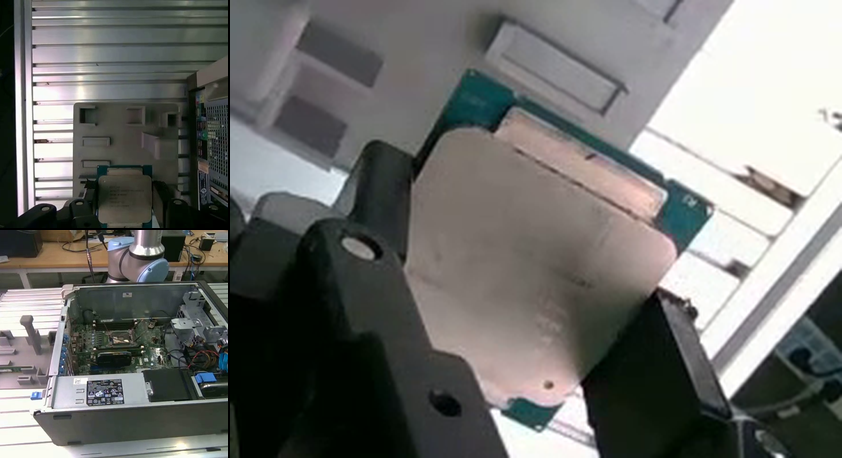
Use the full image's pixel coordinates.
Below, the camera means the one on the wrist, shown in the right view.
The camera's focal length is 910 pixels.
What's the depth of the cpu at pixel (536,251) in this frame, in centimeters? About 14.8 cm.
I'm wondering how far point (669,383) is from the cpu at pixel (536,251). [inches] About 1.2 in.
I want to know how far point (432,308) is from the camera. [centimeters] About 15.1 cm.
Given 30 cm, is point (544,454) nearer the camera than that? Nope.
